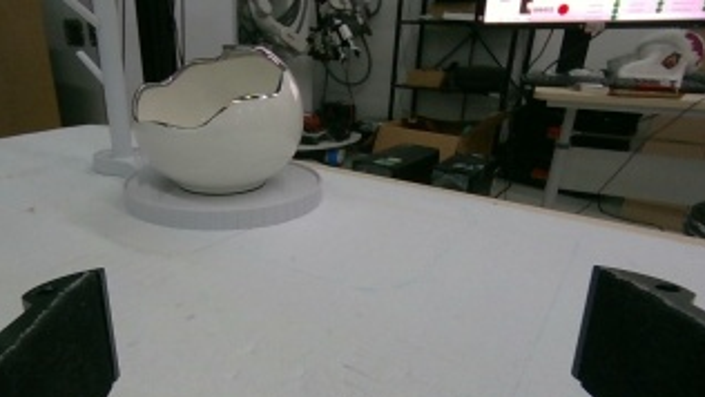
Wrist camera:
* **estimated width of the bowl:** 0.123 metres
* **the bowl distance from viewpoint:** 0.326 metres
